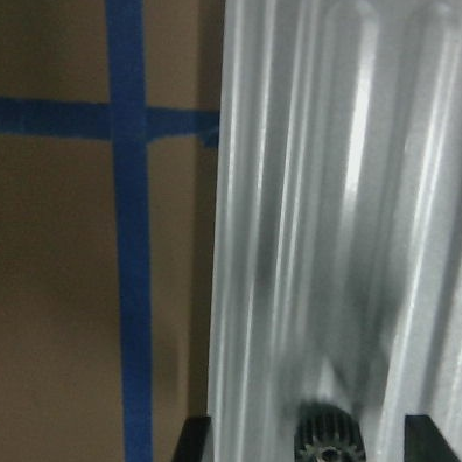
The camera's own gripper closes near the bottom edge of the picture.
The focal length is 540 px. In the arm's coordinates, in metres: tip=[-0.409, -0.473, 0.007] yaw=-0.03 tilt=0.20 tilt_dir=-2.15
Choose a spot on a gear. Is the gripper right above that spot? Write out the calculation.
Gear: pixel (328, 442)
Spot straight below the gripper: (308, 448)
Offset right in the picture ≈ 0.006 m
Offset up in the picture ≈ 0.003 m
Picture right, in the arm's axes = (cos(yaw), sin(yaw)) = (cos(-0.03), sin(-0.03)) = (1.000, -0.030)
Picture up, in the arm's axes = (-sin(yaw), cos(yaw)) = (0.030, 1.000)
Move = offset right * picture right + offset up * picture up = 0.006 * (1.000, -0.030) + 0.003 * (0.030, 1.000) = (0.006, 0.003) m
Goal = tip + move = (-0.409, -0.473) + (0.006, 0.003) = (-0.403, -0.470) m
Distance to move = sqrt(0.006^2 + 0.003^2) = 0.007 m
Lined up (within 0.02 m)? 0.007 < 0.02, so yes
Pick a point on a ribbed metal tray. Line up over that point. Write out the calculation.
Ribbed metal tray: pixel (426, 237)
Spot straight below the gripper: (308, 448)
Offset right in the picture ≈ 0.031 m
Offset up in the picture ≈ 0.063 m
Picture right, in the arm's axes = (cos(yaw), sin(yaw)) = (cos(-0.03), sin(-0.03)) = (1.000, -0.030)
Picture up, in the arm's axes = (-sin(yaw), cos(yaw)) = (0.030, 1.000)
Move = offset right * picture right + offset up * picture up = 0.031 * (1.000, -0.030) + 0.063 * (0.030, 1.000) = (0.033, 0.062) m
Goal = tip + move = (-0.409, -0.473) + (0.033, 0.062) = (-0.376, -0.411) m
Distance to move = sqrt(0.033^2 + 0.062^2) = 0.070 m
Lined up before the move (within 0.02 m)? 0.070 >= 0.02, so no
